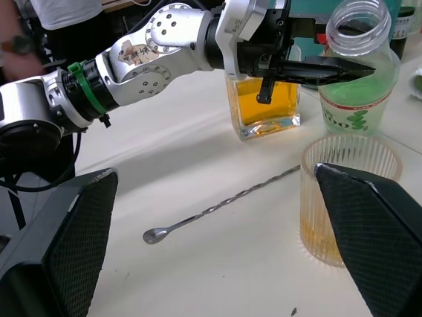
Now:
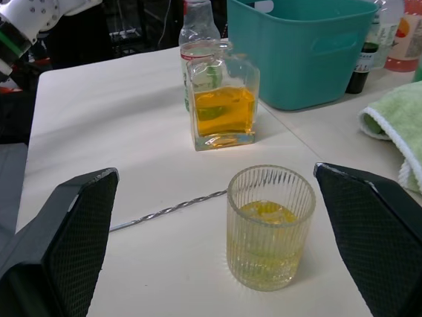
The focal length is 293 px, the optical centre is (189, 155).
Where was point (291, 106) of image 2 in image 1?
hidden
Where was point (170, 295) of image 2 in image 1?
[250, 282]
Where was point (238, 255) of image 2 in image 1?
[316, 231]
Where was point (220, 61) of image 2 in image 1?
hidden
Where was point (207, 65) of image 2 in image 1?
hidden
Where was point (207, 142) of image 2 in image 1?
[252, 131]
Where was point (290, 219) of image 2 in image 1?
hidden
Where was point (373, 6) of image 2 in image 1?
out of view
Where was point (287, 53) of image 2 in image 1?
hidden
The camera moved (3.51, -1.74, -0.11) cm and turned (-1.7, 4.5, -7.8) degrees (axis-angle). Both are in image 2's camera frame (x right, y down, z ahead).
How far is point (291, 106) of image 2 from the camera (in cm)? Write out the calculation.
In image 1: hidden, so can't triangulate
Depth by eye: about 47.3 cm
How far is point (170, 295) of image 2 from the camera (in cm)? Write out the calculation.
In image 1: (250, 282)
Lens distortion: small
Corrected for the turn = (250, 282) rotated by (1.7, -4.5, 7.8) degrees = (209, 276)
Disparity in x = 209 - 170 = 39 px
Pixels from centre = 209 - 189 = 20 px
Depth = (focal length * move right - pixels from centre * move ahead) / disparity = (293 * 3.51 - 20 * (-0.11)) / 39 = (1028.43 - (-2.2)) / 39 = 1030.63 / 39 = 26.4 cm
